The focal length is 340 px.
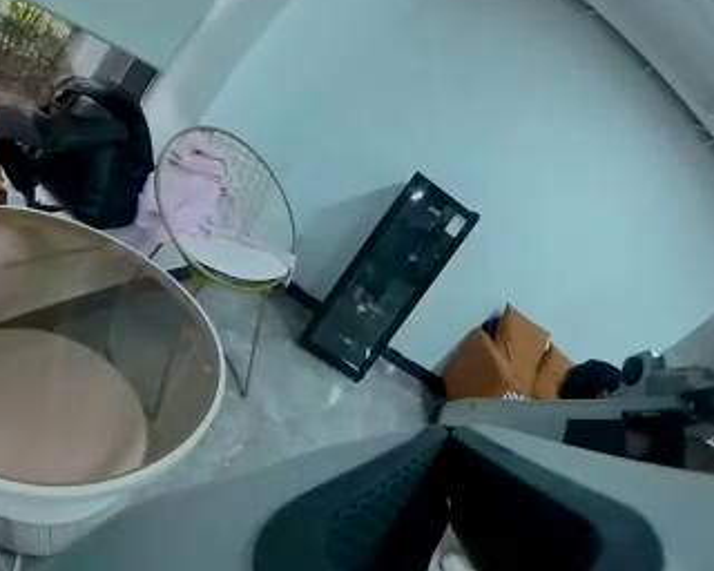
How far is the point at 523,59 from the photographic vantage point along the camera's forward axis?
167.1 centimetres

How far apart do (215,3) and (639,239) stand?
2.663m

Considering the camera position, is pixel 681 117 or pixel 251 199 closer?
pixel 251 199

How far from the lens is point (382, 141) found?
6.270 ft

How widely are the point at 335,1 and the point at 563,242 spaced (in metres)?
1.846

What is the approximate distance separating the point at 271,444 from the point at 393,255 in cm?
98.8

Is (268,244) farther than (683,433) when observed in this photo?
Yes

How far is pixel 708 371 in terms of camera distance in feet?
0.334

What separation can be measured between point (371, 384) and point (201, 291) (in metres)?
0.980

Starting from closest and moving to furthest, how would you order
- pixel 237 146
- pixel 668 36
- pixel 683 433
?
pixel 683 433
pixel 237 146
pixel 668 36

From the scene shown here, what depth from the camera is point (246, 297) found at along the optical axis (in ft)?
6.089

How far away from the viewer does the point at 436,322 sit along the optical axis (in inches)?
82.58

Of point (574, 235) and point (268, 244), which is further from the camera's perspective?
point (574, 235)

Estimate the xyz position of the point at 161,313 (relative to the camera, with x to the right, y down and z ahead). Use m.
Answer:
(-0.462, 0.069, 0.790)

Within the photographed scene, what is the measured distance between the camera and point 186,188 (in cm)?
90.9

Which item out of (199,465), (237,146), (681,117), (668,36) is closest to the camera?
(199,465)

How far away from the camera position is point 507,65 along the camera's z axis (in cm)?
169.8

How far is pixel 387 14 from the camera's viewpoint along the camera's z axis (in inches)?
57.74

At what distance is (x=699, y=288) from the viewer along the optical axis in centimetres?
179.6

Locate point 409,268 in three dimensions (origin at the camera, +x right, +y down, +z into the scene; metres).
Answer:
(0.255, -0.083, 1.663)

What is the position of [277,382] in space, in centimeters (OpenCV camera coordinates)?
(-33.6, 40.2, 143.2)

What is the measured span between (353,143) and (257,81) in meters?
0.919

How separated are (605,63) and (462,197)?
1.414m
